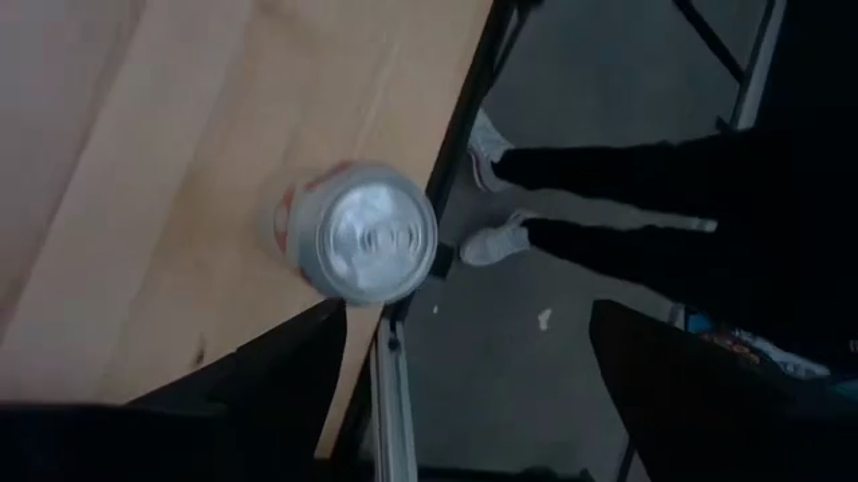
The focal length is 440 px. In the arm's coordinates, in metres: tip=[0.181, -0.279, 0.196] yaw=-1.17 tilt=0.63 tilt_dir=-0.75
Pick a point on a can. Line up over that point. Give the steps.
Can: pixel (346, 222)
Spot straight below the gripper: (347, 275)
Error right in the picture ~ 0.000 m
Error up in the picture ~ 0.022 m
Picture right, in the arm's axes = (cos(yaw), sin(yaw)) = (cos(-1.17), sin(-1.17)) = (0.390, -0.921)
Picture up, in the arm's axes = (-sin(yaw), cos(yaw)) = (0.921, 0.390)
Move = error right * picture right + error up * picture up = 0.000 * (0.390, -0.921) + 0.022 * (0.921, 0.390) = (0.020, 0.009) m
New position = tip + move = (0.181, -0.279) + (0.020, 0.009) = (0.201, -0.270) m
Length of the move = sqrt(0.020**2 + 0.009**2) = 0.022 m
Already lined up (within 0.02 m)? 0.022 >= 0.02, so no
